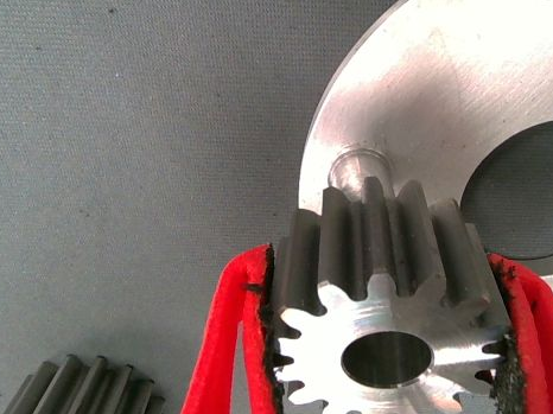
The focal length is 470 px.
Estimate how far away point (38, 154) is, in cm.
12.1
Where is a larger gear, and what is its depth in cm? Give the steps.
Position in the image: (389, 309)
Endpoints: (274, 305), (500, 298)
Apparent span = √((500 - 274)² + (305 - 298)²) = 226 px
True span ≈ 3.8 cm
Depth = focal length × true span / apparent span = 470 × 3.8 / 226 = 7.9 cm
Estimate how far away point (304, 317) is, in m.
0.074
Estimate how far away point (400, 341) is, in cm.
8.5
